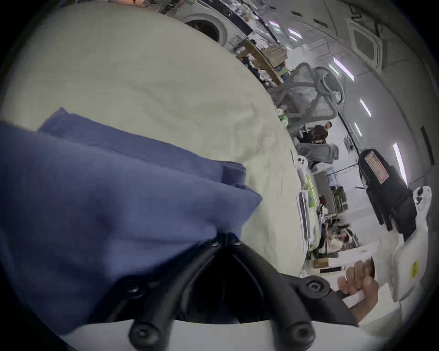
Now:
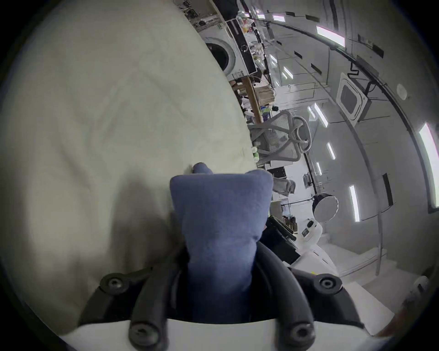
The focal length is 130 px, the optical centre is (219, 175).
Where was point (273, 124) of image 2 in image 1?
[295, 81]
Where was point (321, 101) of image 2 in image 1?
[339, 54]
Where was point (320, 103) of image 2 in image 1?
[339, 57]
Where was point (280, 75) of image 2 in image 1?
[289, 39]
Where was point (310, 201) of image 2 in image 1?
[356, 166]
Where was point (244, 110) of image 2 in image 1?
[264, 81]
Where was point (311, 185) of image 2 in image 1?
[353, 149]
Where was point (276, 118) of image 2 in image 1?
[296, 74]
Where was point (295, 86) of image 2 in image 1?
[308, 45]
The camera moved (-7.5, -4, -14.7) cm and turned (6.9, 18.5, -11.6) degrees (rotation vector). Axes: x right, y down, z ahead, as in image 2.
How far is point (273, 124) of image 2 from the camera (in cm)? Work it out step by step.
In image 1: (295, 81)
Lens distortion: too large to triangulate
Estimated depth ≈ 115.9 cm
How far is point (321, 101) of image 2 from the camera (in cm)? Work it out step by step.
In image 1: (339, 54)
Lens distortion: too large to triangulate
Estimated depth ≈ 491.5 cm
